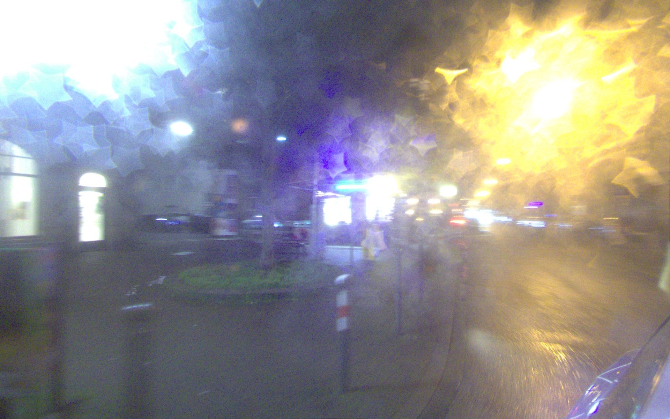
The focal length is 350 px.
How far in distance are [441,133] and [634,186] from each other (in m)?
16.2

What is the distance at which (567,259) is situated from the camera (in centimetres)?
1122

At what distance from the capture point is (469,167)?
2813 inches

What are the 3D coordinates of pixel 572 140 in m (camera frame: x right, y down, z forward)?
(31.77, -8.21, 45.43)

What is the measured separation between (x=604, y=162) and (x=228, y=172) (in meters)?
37.6

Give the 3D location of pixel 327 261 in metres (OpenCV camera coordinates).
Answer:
(-0.09, 1.56, 9.96)

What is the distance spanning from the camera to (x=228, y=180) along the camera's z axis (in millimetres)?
19143

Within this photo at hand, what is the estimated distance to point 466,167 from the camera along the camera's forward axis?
236 feet

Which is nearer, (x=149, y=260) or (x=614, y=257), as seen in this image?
(x=149, y=260)

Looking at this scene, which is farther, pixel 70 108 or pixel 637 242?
pixel 637 242

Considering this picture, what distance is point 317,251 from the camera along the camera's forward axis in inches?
412

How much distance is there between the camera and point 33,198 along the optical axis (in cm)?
1092

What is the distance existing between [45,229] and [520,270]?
1395cm

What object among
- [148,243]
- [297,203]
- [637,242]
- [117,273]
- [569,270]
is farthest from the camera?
[297,203]

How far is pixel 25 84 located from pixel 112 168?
12196mm

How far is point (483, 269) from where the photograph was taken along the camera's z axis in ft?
30.7

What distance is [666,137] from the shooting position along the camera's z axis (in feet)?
78.2

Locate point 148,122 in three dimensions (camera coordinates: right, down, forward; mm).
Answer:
(-7453, -3263, 14204)

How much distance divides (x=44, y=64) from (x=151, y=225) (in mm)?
28439

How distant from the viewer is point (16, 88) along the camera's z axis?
7.68ft

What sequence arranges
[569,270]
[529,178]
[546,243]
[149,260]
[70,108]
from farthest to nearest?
1. [529,178]
2. [546,243]
3. [70,108]
4. [149,260]
5. [569,270]

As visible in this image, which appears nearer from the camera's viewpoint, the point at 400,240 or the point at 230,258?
the point at 230,258

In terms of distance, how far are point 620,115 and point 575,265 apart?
99.1 ft
